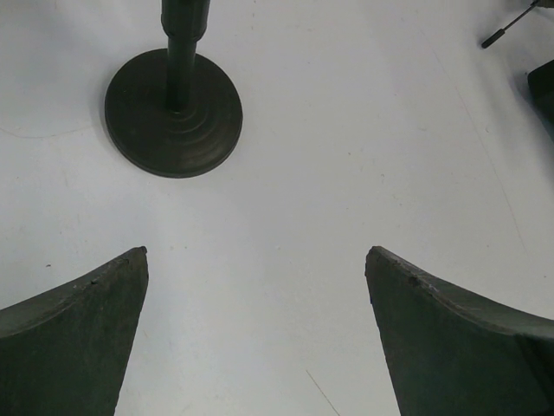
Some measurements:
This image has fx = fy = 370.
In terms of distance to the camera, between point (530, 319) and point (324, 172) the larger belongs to point (324, 172).
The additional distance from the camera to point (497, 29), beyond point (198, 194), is 14.7 cm.
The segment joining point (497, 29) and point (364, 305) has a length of 36.8 cm.
